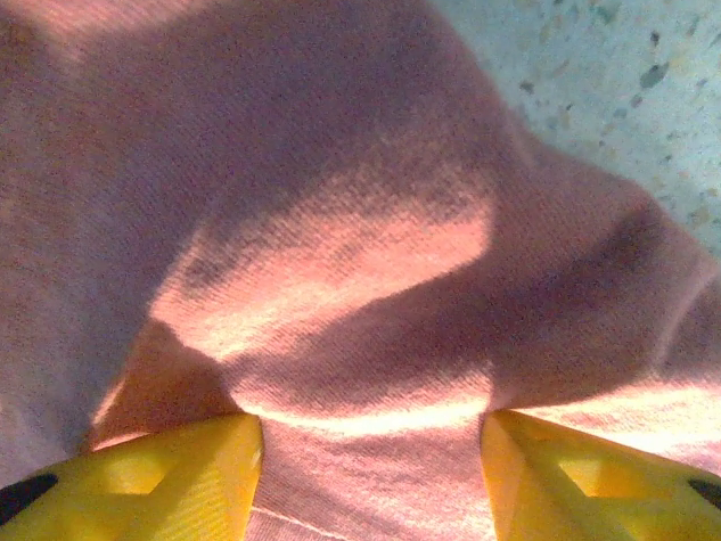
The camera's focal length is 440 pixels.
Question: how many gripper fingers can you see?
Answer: two

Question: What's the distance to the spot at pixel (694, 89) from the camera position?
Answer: 69 mm

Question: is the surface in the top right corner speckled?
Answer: yes, it has dark specks all over it.

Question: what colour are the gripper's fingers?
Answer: yellow

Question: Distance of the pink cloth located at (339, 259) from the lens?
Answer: 66 mm

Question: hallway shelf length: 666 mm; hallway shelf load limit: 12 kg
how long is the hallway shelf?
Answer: the hallway shelf is 666 mm long.

